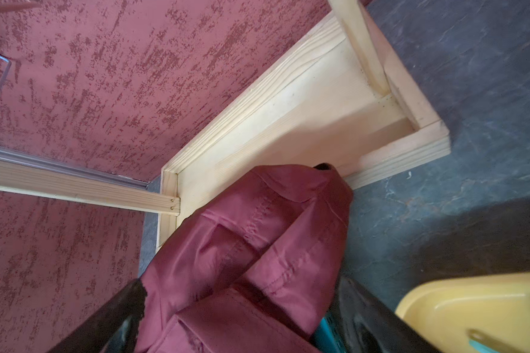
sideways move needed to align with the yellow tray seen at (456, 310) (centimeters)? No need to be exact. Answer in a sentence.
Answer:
With respect to the gripper tips, the lateral displacement of the yellow tray is 19 centimetres to the right.
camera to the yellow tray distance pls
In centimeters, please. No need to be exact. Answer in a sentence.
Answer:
Looking through the camera, the yellow tray is about 18 centimetres away.
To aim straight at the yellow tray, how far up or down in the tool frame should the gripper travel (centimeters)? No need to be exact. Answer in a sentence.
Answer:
In the gripper frame, the yellow tray's up/down displacement from the approach line is 9 centimetres down.
